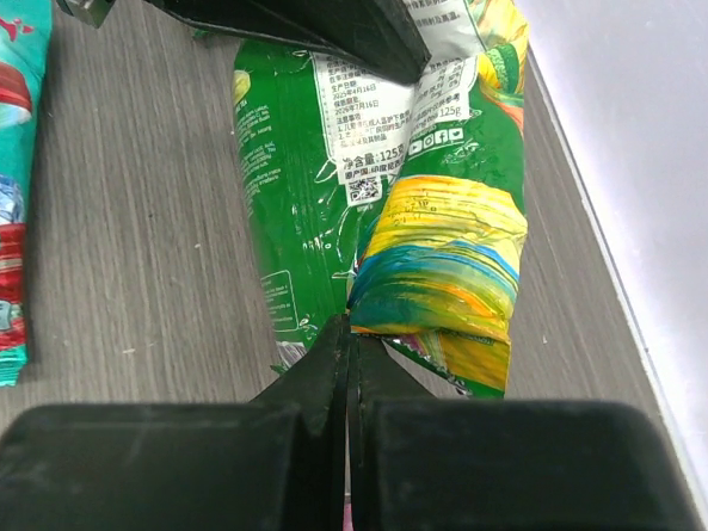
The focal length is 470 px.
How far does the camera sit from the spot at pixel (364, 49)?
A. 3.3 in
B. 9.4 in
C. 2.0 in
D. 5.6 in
D.
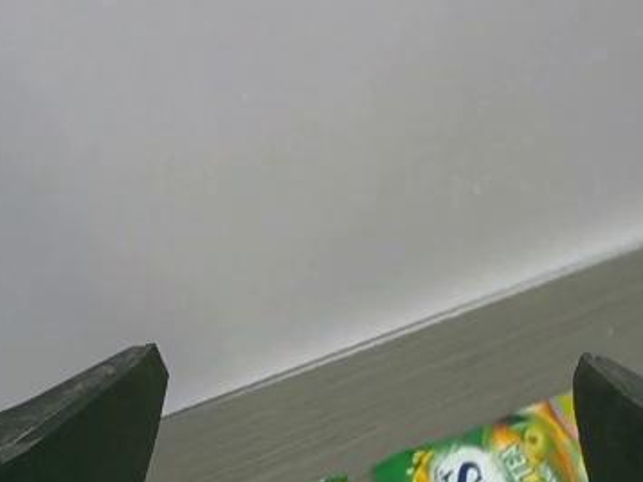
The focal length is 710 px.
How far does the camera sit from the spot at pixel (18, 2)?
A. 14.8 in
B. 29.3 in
A.
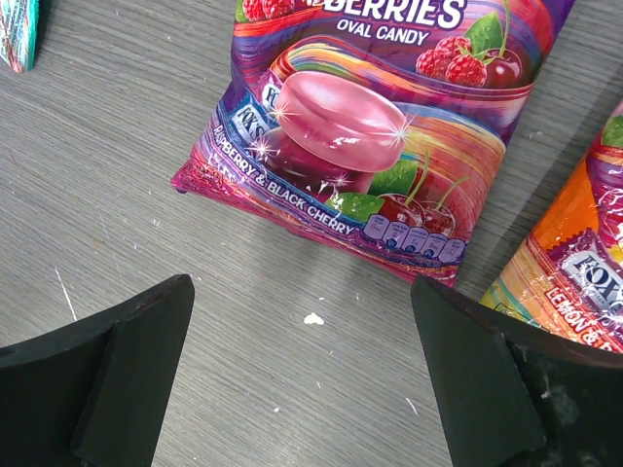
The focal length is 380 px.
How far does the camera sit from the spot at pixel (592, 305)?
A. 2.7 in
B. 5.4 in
B.
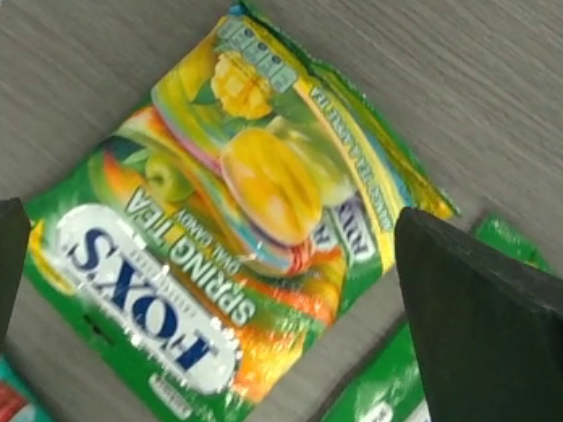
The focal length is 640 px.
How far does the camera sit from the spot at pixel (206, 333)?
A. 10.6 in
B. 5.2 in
A.
